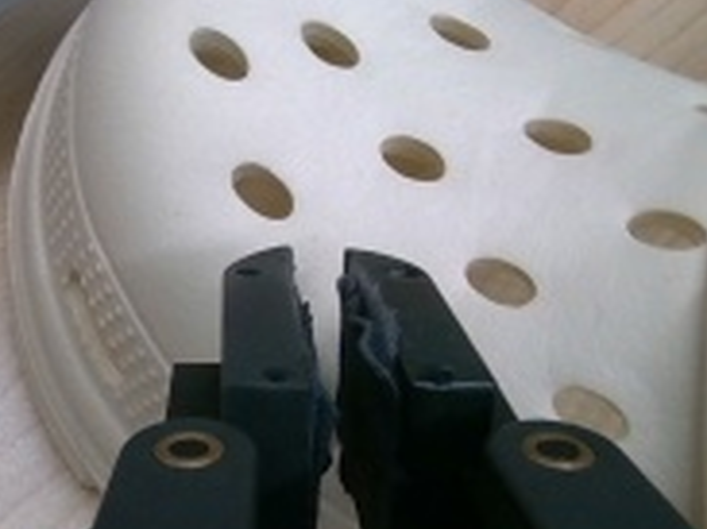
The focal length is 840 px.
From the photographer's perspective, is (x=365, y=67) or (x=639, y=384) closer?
(x=639, y=384)

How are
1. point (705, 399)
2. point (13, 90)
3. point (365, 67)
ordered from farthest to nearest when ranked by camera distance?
point (13, 90) → point (365, 67) → point (705, 399)

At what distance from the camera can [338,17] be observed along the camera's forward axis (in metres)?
0.142

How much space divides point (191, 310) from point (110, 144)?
2.7 cm

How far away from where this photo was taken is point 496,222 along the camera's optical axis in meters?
0.125

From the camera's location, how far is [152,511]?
63 mm

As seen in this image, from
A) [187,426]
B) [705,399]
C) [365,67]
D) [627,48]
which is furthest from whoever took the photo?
[627,48]

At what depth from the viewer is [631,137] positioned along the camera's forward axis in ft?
0.455

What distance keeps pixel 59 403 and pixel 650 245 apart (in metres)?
0.097

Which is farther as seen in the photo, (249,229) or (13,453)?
(13,453)

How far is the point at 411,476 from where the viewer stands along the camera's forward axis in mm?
81

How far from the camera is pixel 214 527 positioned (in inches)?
2.44

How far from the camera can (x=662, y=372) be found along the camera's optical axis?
11.1 centimetres

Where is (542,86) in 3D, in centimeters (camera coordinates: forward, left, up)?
(14.6, -3.1, 2.9)

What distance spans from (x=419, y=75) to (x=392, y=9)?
0.055ft

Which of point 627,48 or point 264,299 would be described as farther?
point 627,48

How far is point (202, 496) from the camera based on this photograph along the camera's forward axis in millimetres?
65

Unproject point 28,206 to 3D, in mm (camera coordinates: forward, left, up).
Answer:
(143, 58, 10)

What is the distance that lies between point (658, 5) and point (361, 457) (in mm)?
213

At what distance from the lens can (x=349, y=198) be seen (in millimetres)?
121

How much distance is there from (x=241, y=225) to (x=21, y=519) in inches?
2.90

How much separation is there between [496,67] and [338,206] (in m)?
0.047

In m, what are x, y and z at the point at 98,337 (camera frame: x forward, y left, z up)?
(0.120, 0.038, -0.011)
